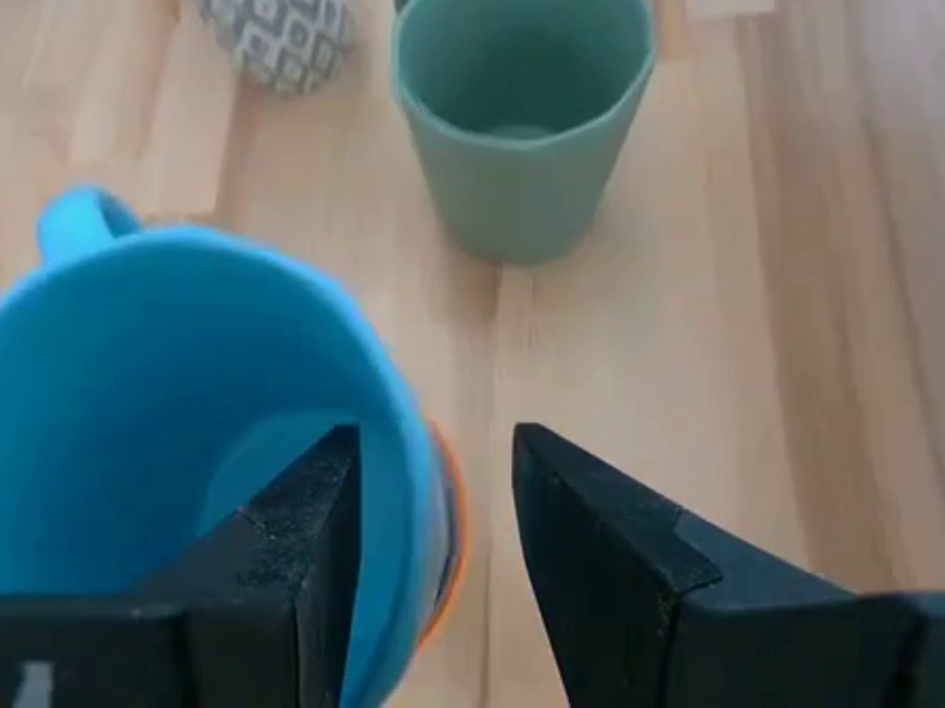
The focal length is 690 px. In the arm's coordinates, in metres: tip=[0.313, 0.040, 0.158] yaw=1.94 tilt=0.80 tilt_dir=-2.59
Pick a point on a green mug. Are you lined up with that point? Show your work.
Green mug: at (523, 28)
Going straight down, the gripper lands at: (485, 559)
Offset right in the image ≈ 0.030 m
Offset up in the image ≈ 0.193 m
Image right, in the arm's axes = (cos(yaw), sin(yaw)) = (cos(1.94), sin(1.94)) = (-0.361, 0.933)
Image up, in the arm's axes = (-sin(yaw), cos(yaw)) = (-0.933, -0.361)
Move = offset right · image right + offset up · image up = 0.030 · (-0.361, 0.933) + 0.193 · (-0.933, -0.361) = (-0.191, -0.042) m
Target = tip + move = (0.313, 0.040) + (-0.191, -0.042) = (0.122, -0.002) m
Distance to move = √((-0.191)² + (-0.042)²) = 0.196 m
Lined up (within 0.02 m)? 0.196 ≥ 0.02, so no
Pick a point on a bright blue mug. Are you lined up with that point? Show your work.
Bright blue mug: at (176, 356)
Going straight down, the gripper lands at: (485, 559)
Offset right in the image ≈ -0.054 m
Offset up in the image ≈ 0.024 m
Image right, in the arm's axes = (cos(yaw), sin(yaw)) = (cos(1.94), sin(1.94)) = (-0.361, 0.933)
Image up, in the arm's axes = (-sin(yaw), cos(yaw)) = (-0.933, -0.361)
Move = offset right · image right + offset up · image up = -0.054 · (-0.361, 0.933) + 0.024 · (-0.933, -0.361) = (-0.003, -0.059) m
Target = tip + move = (0.313, 0.040) + (-0.003, -0.059) = (0.310, -0.019) m
Distance to move = √((-0.003)² + (-0.059)²) = 0.059 m
Lined up (within 0.02 m)? 0.059 ≥ 0.02, so no
